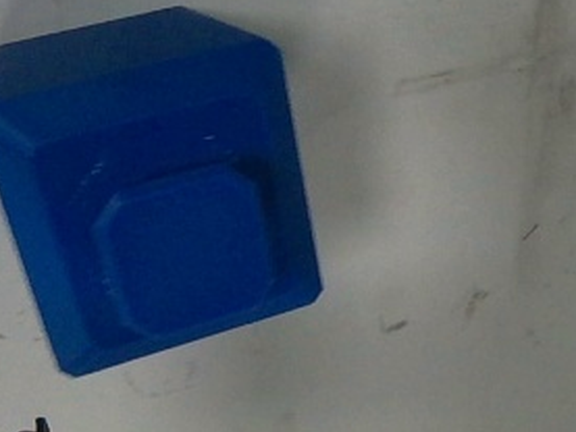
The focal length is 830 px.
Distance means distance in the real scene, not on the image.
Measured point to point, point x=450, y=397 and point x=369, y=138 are 8.6 centimeters apart.
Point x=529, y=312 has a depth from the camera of 24.6 centimeters.
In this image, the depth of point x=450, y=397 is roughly 24.6 centimeters.
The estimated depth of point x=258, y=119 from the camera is 12.1 centimeters.
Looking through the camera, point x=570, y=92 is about 22.8 centimeters away.
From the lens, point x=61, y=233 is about 11.5 centimeters away.
